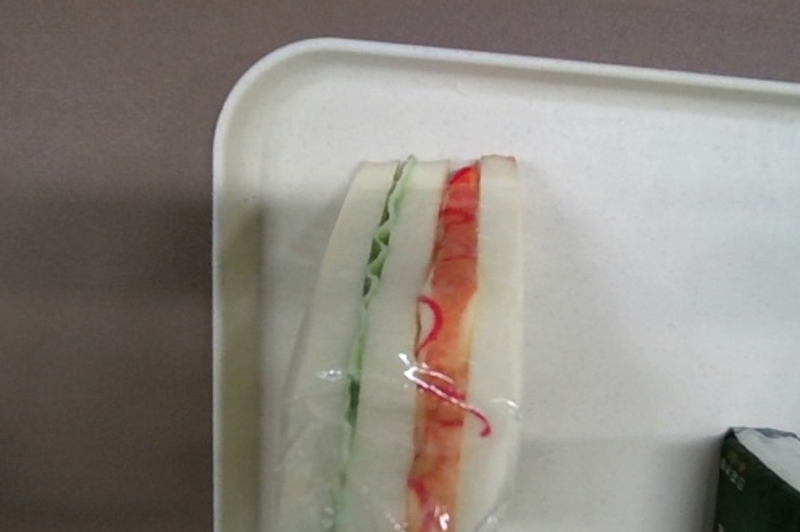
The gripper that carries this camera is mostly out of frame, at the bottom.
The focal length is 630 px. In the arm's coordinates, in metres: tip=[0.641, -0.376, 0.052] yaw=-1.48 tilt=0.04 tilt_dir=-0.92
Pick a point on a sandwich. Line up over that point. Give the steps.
Sandwich: pixel (418, 400)
Going straight down, the gripper lands at: (432, 511)
Offset right in the image ≈ -0.002 m
Offset up in the image ≈ 0.038 m
Image right, in the arm's axes = (cos(yaw), sin(yaw)) = (cos(-1.48), sin(-1.48)) = (0.091, -0.996)
Image up, in the arm's axes = (-sin(yaw), cos(yaw)) = (0.996, 0.091)
Move = offset right × image right + offset up × image up = -0.002 × (0.091, -0.996) + 0.038 × (0.996, 0.091) = (0.038, 0.005) m
Goal = tip + move = (0.641, -0.376) + (0.038, 0.005) = (0.679, -0.371) m
Distance to move = √(0.038² + 0.005²) = 0.038 m
Lined up before moving (within 0.02 m)? 0.038 ≥ 0.02, so no
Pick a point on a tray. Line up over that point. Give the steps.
Tray: pixel (684, 239)
Going straight down, the gripper lands at: (432, 511)
Offset right in the image ≈ 0.081 m
Offset up in the image ≈ 0.069 m
Image right, in the arm's axes = (cos(yaw), sin(yaw)) = (cos(-1.48), sin(-1.48)) = (0.091, -0.996)
Image up, in the arm's axes = (-sin(yaw), cos(yaw)) = (0.996, 0.091)
Move = offset right × image right + offset up × image up = 0.081 × (0.091, -0.996) + 0.069 × (0.996, 0.091) = (0.076, -0.074) m
Goal = tip + move = (0.641, -0.376) + (0.076, -0.074) = (0.717, -0.450) m
Distance to move = √(0.076² + (-0.074)²) = 0.106 m
Lined up before moving (within 0.02 m)? 0.106 ≥ 0.02, so no
